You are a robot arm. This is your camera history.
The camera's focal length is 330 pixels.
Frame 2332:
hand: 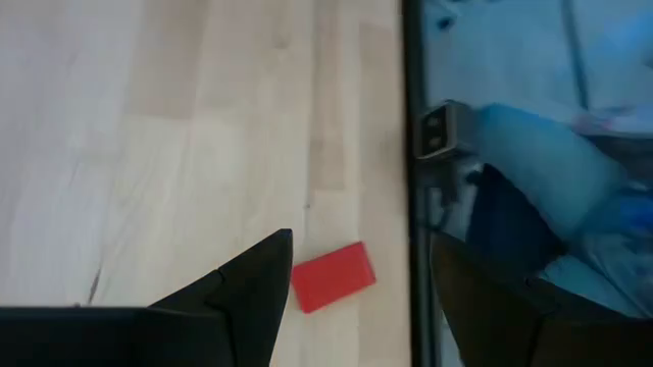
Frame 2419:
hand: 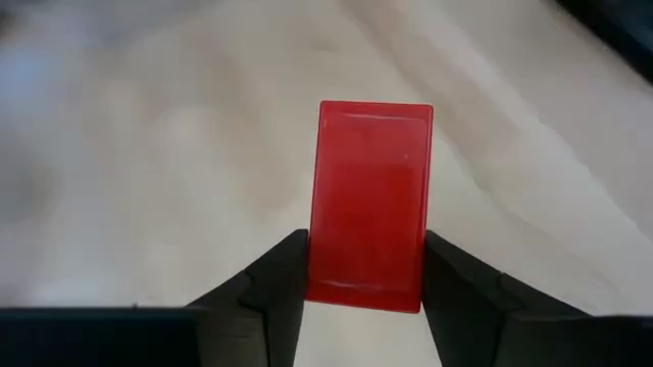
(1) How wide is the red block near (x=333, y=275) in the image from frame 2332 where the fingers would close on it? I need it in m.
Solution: Close to 0.035 meters.
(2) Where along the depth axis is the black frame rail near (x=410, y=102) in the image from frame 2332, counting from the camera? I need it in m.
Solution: I'd estimate 0.322 meters.
